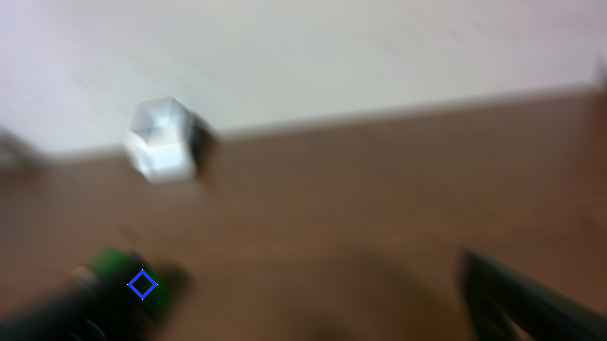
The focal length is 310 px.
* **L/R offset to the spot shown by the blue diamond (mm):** left: 46
